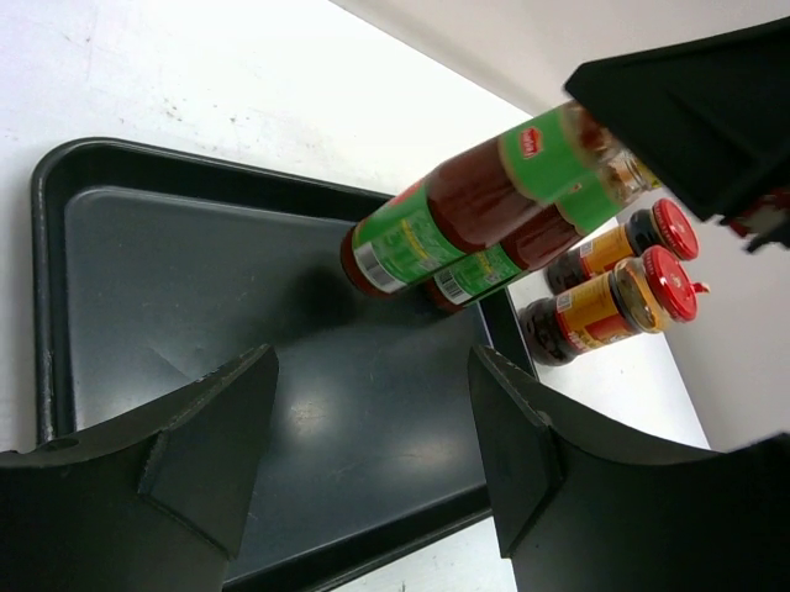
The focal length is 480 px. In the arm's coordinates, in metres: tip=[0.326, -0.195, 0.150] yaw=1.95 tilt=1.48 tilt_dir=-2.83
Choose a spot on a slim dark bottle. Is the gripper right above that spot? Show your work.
Slim dark bottle: pixel (459, 201)
Going straight down, the gripper lands at: (207, 451)
Error right in the image ≈ 0.057 m
Error up in the image ≈ 0.104 m
Image right, in the arm's axes = (cos(yaw), sin(yaw)) = (cos(1.95), sin(1.95)) = (-0.370, 0.929)
Image up, in the arm's axes = (-sin(yaw), cos(yaw)) = (-0.929, -0.370)
Move = error right × image right + error up × image up = 0.057 × (-0.370, 0.929) + 0.104 × (-0.929, -0.370) = (-0.118, 0.014) m
New position = tip + move = (0.326, -0.195) + (-0.118, 0.014) = (0.208, -0.181) m
Distance to move = √((-0.118)² + 0.014²) = 0.119 m
Lined up (within 0.02 m)? 0.119 ≥ 0.02, so no
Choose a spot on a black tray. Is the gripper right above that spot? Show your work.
Black tray: pixel (173, 284)
Going straight down, the gripper lands at: (207, 451)
Error right in the image ≈ -0.038 m
Error up in the image ≈ 0.083 m
Image right, in the arm's axes = (cos(yaw), sin(yaw)) = (cos(1.95), sin(1.95)) = (-0.370, 0.929)
Image up, in the arm's axes = (-sin(yaw), cos(yaw)) = (-0.929, -0.370)
Move = error right × image right + error up × image up = -0.038 × (-0.370, 0.929) + 0.083 × (-0.929, -0.370) = (-0.063, -0.066) m
New position = tip + move = (0.326, -0.195) + (-0.063, -0.066) = (0.263, -0.261) m
Distance to move = √((-0.063)² + (-0.066)²) = 0.091 m
Lined up (within 0.02 m)? 0.091 ≥ 0.02, so no
